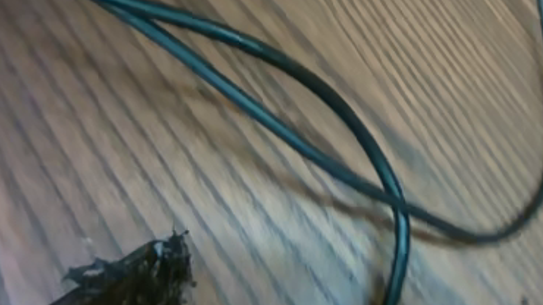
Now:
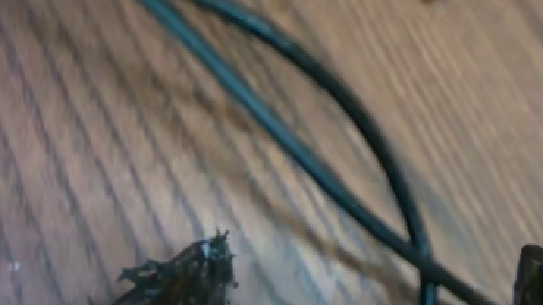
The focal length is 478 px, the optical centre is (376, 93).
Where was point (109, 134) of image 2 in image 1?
[137, 133]
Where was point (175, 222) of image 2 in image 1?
[199, 193]
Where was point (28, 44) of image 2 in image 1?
[63, 71]
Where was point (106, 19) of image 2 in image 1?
[119, 41]
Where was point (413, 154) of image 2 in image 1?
[389, 115]
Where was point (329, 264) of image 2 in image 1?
[326, 212]
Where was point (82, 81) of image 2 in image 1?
[110, 94]
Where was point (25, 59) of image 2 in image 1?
[63, 83]
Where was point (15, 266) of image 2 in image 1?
[87, 240]
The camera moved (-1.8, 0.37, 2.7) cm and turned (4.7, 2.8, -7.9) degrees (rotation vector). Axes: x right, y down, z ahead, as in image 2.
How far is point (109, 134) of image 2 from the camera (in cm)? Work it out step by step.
Match in image 1: (137, 133)
Lens distortion: small
With the camera's turn undone = (137, 133) rotated by (-4.7, -2.8, 7.9) degrees = (99, 138)
Shift in x = 99 - 109 = -10 px
Pixels from centre = 99 - 376 = -277 px
Depth = (focal length * move right - pixels from centre * move ahead) / shift = (478 * (-1.8) - (-277) * 2.7) / (-10) = (-860.4 - (-747.9)) / (-10) = -112.5 / (-10) = 11.2 cm
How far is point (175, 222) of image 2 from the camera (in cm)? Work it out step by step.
Match in image 1: (199, 193)
Lens distortion: small
With the camera's turn undone = (199, 193) rotated by (-4.7, -2.8, 7.9) degrees = (153, 209)
Shift in x = 153 - 175 = -22 px
Pixels from centre = 153 - 376 = -223 px
Depth = (focal length * move right - pixels from centre * move ahead) / shift = (478 * (-1.8) - (-223) * 2.7) / (-22) = (-860.4 - (-602.1)) / (-22) = -258.3 / (-22) = 11.7 cm
